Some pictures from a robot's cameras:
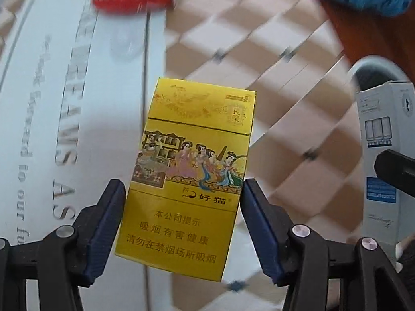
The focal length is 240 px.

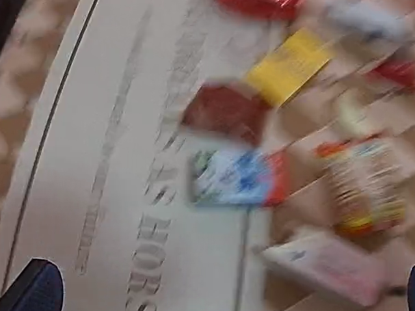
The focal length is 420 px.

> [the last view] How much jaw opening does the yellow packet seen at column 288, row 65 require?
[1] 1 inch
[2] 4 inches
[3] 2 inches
3
